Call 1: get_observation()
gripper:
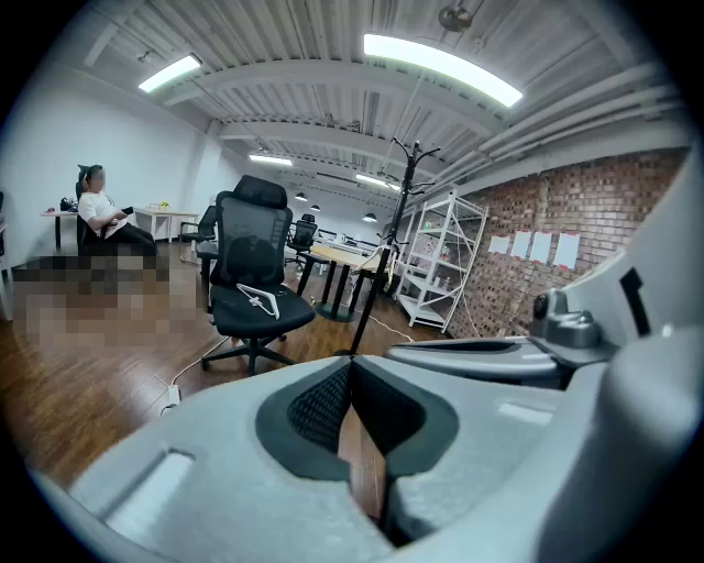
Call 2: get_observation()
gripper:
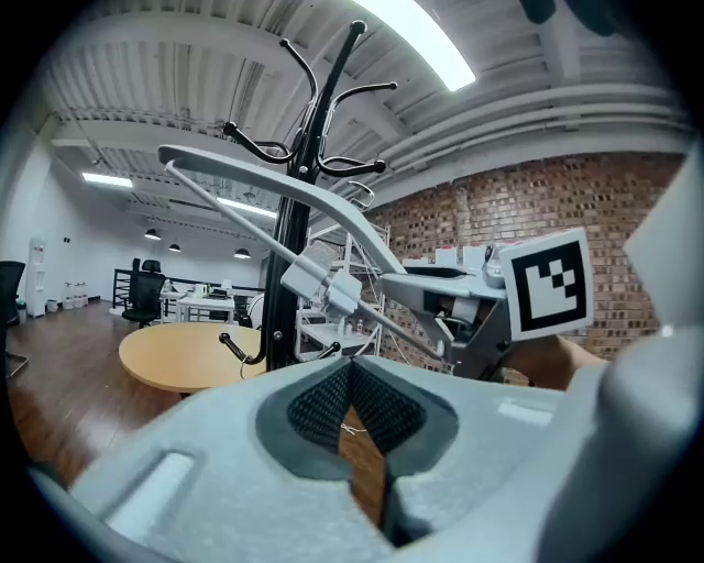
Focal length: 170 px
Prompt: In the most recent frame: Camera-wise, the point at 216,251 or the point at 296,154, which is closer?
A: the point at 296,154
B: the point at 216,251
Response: A

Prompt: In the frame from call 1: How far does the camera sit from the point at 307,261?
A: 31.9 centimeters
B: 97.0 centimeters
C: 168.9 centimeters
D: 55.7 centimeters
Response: B

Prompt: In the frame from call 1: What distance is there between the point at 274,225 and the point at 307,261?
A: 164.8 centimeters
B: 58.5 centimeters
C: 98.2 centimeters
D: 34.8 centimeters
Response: D

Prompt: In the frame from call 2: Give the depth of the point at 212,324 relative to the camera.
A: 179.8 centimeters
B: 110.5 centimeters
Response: B

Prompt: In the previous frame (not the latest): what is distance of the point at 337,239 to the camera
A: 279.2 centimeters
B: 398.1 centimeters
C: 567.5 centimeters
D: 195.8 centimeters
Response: B

